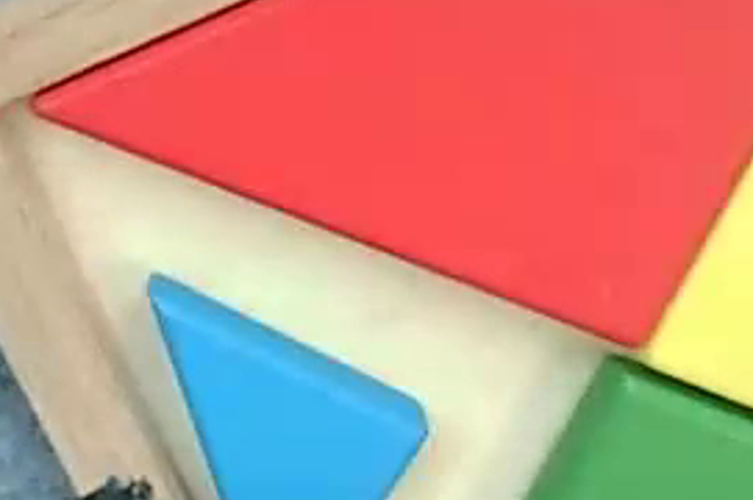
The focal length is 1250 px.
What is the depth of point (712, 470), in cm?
13.7
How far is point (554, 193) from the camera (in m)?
0.127
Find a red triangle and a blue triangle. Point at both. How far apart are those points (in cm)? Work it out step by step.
Red triangle: at (523, 93), depth ~ 12.3 cm
Blue triangle: at (309, 440), depth ~ 13.9 cm
Gap in the image plane ~ 4.0 cm
Depth gap = 13.9 - 12.3 = 1.6 cm
Total distance = sqrt(gap in the image plane**2 + depth gap**2) = sqrt(4.0**2 + 1.6**2) = 4.3 cm
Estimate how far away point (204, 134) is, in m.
0.126
